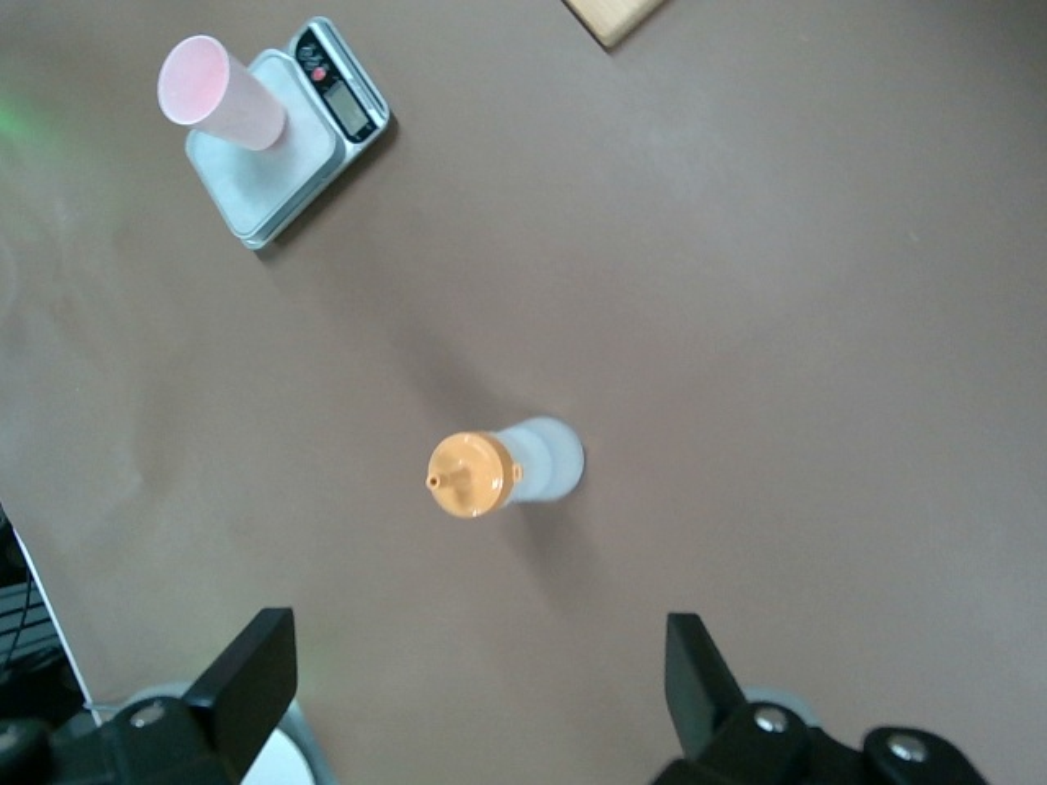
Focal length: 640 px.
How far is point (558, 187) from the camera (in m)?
0.55
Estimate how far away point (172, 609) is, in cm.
69.4
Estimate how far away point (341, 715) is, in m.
0.61
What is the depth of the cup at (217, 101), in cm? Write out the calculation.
True size ≈ 6.8 cm
Opposite edges: (193, 128), (247, 70)
Apparent size = √((247 − 193)² + (128 − 70)²) = 79 px
Depth = focal length × true size / apparent size = 640 × 6.8 / 79 = 55.1 cm
